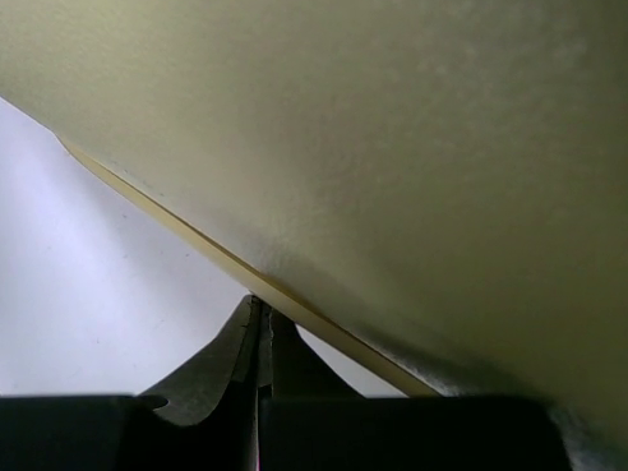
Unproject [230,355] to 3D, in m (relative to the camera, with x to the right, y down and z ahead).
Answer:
(-0.016, 0.023, 0.095)

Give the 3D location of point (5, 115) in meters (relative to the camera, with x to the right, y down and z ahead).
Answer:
(-0.226, -0.088, 0.355)

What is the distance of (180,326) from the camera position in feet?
0.868

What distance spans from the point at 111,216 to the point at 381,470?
0.977ft

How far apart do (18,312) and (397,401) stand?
32.7 cm

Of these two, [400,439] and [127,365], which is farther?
[127,365]

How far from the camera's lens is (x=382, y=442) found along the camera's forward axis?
32 mm

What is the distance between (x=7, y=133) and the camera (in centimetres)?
34.9

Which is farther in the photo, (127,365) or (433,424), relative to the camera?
(127,365)

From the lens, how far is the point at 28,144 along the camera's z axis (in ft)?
1.112

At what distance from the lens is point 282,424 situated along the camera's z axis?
0.106ft

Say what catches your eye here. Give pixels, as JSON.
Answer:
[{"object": "shell", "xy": [409, 121]}]

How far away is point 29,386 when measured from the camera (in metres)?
0.281

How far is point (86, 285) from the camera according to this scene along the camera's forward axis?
0.290m

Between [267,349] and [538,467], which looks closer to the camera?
[538,467]

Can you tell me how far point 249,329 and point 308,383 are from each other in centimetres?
3.2

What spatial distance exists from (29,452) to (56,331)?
29.2 centimetres

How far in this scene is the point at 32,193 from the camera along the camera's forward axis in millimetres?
325
